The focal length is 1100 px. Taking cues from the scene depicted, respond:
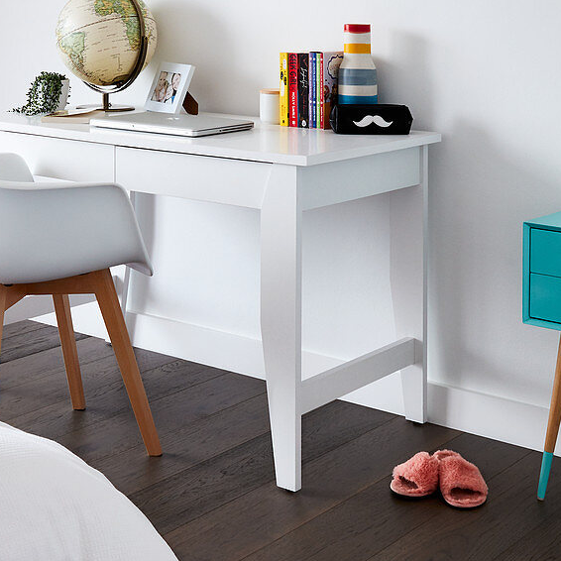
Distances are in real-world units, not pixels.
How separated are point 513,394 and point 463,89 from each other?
0.71m

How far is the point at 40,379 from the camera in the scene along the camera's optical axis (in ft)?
9.58

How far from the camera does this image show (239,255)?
298 cm

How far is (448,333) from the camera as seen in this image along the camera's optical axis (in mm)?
2659

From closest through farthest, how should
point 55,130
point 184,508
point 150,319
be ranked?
1. point 184,508
2. point 55,130
3. point 150,319

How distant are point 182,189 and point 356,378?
1.85ft

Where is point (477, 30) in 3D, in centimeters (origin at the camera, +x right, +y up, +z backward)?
(44, 55, -248)

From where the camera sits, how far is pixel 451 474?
2266mm

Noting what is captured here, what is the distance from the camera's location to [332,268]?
2814mm

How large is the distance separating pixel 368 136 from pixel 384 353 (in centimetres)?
49

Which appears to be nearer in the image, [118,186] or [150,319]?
[118,186]

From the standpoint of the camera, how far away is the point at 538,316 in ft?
7.20

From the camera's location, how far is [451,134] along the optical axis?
257 cm

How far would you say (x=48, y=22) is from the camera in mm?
3292

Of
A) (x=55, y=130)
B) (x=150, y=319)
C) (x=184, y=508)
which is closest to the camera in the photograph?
(x=184, y=508)

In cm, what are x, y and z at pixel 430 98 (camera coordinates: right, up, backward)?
(35, 42, -258)

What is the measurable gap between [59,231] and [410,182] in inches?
31.5

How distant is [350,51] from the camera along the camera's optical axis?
2.53 meters

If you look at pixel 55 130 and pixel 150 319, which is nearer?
pixel 55 130

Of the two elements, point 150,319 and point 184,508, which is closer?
point 184,508

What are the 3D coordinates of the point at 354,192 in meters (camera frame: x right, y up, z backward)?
(0.16, 0.19, -2.37)

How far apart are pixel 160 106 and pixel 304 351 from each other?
0.74m

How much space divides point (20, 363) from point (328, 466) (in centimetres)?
106
